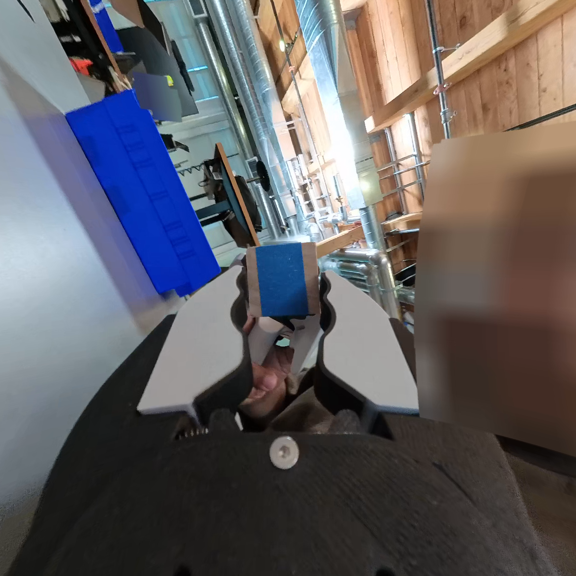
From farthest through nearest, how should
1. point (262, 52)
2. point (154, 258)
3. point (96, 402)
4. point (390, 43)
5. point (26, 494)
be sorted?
1. point (262, 52)
2. point (390, 43)
3. point (154, 258)
4. point (26, 494)
5. point (96, 402)

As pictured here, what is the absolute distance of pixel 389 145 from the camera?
3.093 meters

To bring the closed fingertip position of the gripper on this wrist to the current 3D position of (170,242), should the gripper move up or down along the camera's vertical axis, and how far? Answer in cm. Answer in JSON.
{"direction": "up", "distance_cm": 6.0}

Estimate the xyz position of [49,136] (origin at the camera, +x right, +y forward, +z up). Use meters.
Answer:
(-0.243, 0.247, 0.154)

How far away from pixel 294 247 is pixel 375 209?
309.4cm

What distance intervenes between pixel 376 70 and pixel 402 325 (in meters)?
3.990

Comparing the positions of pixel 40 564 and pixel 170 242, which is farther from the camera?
pixel 170 242

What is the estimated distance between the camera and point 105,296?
0.692ft

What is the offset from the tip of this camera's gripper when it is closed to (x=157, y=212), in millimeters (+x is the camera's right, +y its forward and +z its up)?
(-191, 213, 102)

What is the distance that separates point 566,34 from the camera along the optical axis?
1.583 m

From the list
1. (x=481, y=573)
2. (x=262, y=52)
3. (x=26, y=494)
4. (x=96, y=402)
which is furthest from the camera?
(x=262, y=52)

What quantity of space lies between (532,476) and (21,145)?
0.497 metres

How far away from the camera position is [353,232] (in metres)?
3.396

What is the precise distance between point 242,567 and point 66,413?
5.27 inches

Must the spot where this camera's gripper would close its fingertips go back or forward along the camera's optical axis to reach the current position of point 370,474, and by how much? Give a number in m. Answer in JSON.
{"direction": "back", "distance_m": 0.098}

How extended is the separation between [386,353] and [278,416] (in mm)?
326

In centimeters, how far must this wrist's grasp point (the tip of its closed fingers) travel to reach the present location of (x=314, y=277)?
2.2

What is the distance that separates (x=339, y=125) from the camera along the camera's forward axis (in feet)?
8.568

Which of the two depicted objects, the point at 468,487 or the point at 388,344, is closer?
the point at 468,487

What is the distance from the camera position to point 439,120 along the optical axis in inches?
98.67

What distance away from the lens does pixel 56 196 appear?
20.8cm

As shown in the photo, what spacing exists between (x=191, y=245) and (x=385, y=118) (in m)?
3.104

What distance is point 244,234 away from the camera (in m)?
2.013

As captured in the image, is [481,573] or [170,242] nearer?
[481,573]

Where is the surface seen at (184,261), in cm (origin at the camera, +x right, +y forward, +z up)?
(-16.0, 37.5, 4.2)

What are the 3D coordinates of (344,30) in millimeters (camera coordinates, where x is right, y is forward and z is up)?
(540, 2309, 2461)

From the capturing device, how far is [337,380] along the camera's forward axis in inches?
2.72
